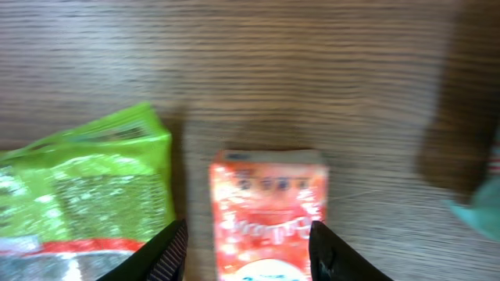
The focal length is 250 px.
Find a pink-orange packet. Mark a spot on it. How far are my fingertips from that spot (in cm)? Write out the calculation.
Where the fingertips would meet: pixel (247, 232), depth ~ 9.5 cm
Pink-orange packet: pixel (268, 183), depth ~ 11.1 cm
Forward = object depth - fingertip depth = 11.1 - 9.5 = 1.6 cm
Right of the fingertips ~ 0.9 cm
Down from the fingertips ~ -1.6 cm
Total distance = sqrt(forward**2 + right**2 + down**2) = sqrt(1.6**2 + 0.9**2 + (-1.6)**2) = 2.4 cm
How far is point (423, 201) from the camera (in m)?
0.136
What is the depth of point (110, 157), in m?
0.133
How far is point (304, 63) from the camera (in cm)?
12.5
